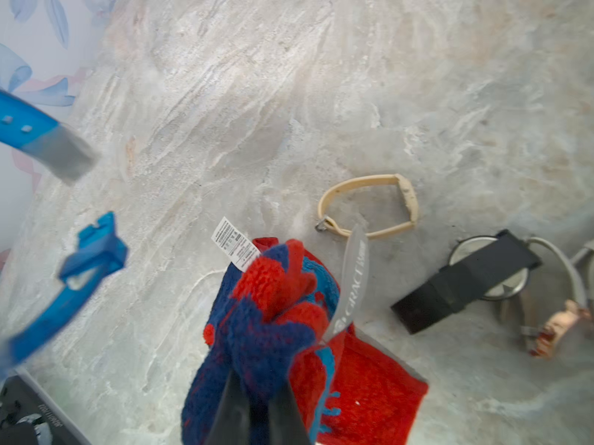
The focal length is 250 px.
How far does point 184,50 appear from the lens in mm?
343

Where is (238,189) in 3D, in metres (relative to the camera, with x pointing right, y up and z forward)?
(-0.065, 0.033, 0.264)

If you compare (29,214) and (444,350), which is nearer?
(444,350)

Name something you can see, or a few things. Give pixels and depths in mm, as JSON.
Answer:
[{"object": "black watch", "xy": [473, 277], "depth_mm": 162}, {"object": "beige watch", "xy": [369, 208], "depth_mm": 225}]

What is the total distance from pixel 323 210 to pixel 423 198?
3.12 inches

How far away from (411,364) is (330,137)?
0.622 feet

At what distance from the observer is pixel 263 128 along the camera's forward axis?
274 mm

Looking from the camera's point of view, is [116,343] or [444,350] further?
[116,343]

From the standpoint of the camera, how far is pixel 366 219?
0.224 meters

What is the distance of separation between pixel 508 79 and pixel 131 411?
441 millimetres

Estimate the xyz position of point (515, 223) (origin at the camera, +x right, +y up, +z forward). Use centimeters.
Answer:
(15.2, -0.1, 19.7)

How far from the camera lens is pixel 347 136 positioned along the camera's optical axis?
0.246 metres

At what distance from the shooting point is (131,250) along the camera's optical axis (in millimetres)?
286

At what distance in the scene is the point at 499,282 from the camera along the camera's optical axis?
0.163 meters

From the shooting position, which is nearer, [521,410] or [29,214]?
[521,410]

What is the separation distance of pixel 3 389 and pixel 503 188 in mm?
578

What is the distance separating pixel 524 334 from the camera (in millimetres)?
176

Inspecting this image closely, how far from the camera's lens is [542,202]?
0.643 ft
